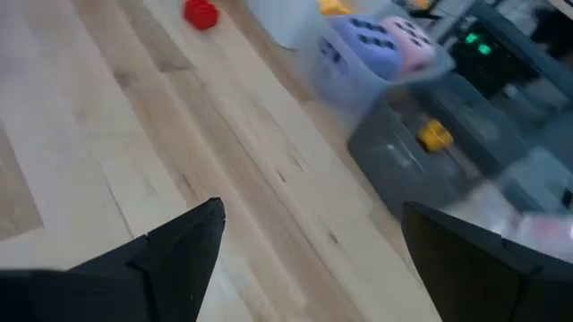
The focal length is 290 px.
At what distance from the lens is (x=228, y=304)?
0.690 feet

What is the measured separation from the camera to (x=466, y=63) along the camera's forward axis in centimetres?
251.8

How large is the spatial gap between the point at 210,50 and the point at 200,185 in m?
0.184

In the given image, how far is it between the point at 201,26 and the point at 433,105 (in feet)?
1.119

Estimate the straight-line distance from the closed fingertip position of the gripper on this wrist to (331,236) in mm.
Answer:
177

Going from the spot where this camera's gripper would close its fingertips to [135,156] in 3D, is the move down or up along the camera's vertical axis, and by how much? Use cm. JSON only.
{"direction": "up", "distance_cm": 2.3}

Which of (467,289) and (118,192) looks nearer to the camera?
(467,289)

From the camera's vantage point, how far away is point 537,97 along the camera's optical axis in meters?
2.904

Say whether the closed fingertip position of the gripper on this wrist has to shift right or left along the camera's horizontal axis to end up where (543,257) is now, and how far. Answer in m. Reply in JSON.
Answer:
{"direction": "right", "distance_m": 0.047}

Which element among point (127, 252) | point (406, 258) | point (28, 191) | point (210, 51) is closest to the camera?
point (127, 252)

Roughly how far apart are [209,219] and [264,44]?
0.356m

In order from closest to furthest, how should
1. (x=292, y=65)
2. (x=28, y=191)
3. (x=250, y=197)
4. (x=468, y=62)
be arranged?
1. (x=28, y=191)
2. (x=250, y=197)
3. (x=292, y=65)
4. (x=468, y=62)

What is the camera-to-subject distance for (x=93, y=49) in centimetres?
28.3

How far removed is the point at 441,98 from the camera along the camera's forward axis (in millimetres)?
415

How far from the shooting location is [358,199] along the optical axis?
314 millimetres

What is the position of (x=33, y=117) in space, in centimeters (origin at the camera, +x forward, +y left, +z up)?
(22.7, 19.9, 3.5)

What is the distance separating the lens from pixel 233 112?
31.0cm

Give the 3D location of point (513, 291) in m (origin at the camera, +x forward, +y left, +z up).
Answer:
(0.060, -0.048, -0.027)

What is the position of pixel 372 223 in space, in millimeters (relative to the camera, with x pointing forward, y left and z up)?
(304, -90, -64)

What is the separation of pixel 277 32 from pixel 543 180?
40.1 centimetres

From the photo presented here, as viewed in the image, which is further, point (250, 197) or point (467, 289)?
point (250, 197)

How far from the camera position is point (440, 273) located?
0.084m

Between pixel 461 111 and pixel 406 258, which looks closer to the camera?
pixel 406 258

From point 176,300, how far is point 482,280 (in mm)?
74

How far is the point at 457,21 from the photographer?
2668mm

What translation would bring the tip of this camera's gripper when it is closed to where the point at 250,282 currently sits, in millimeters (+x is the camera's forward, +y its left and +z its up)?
(115, 38, -74)

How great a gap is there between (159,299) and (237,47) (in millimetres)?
355
